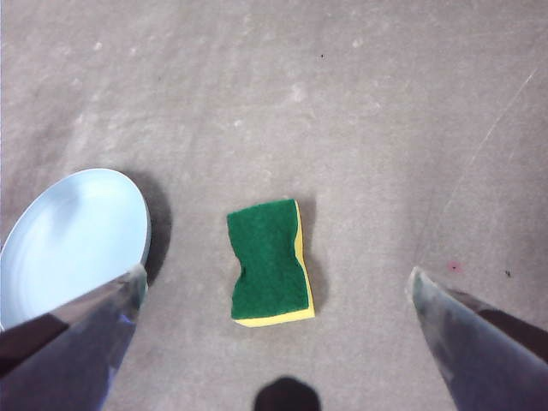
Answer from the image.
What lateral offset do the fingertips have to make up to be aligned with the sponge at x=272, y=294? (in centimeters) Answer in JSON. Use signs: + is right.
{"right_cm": -0.6}

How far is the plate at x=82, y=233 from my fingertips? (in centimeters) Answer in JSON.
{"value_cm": 38.4}

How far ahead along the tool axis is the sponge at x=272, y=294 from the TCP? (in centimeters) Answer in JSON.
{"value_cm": 14.9}

